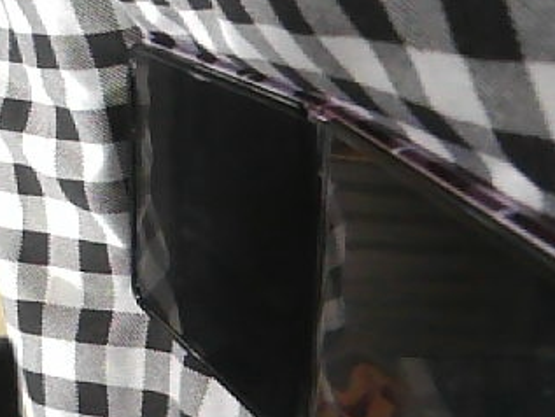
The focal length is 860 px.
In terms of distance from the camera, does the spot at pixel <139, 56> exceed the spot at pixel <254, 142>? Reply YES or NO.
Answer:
YES.
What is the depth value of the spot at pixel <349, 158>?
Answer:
About 131 mm.
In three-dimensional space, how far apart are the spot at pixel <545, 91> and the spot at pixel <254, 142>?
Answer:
About 75 mm.
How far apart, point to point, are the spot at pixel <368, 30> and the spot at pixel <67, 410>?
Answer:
About 167 mm.
